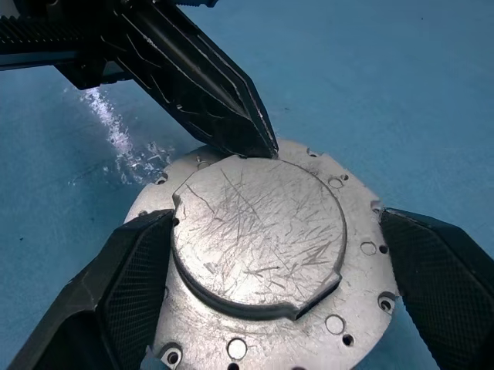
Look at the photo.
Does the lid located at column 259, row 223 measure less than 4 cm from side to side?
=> no
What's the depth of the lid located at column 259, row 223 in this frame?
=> ~9.7 cm
